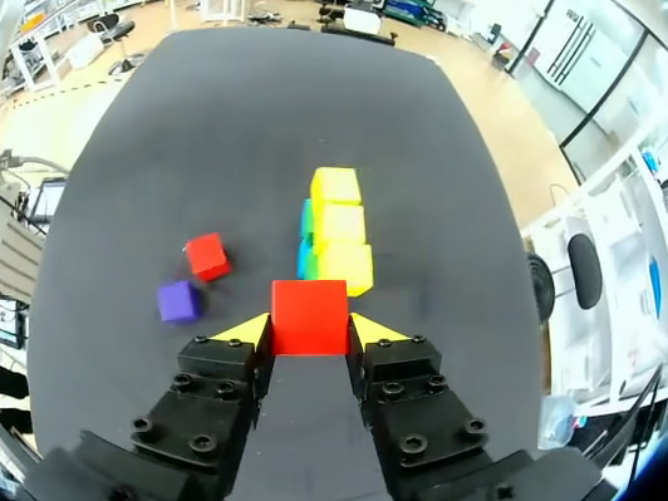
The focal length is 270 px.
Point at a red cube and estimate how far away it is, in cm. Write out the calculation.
Position in the image: (309, 317)
Opposite edges: (270, 318), (348, 318)
Size in pixels = 348 − 270 = 78 px
Real size ≈ 3.1 cm
Distance from the camera = focal length × real size ÷ size in pixels = 270 × 3.1 ÷ 78 = 10.7 cm
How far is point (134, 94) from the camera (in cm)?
32.8
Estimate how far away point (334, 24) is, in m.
1.813
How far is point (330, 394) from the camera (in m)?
0.202
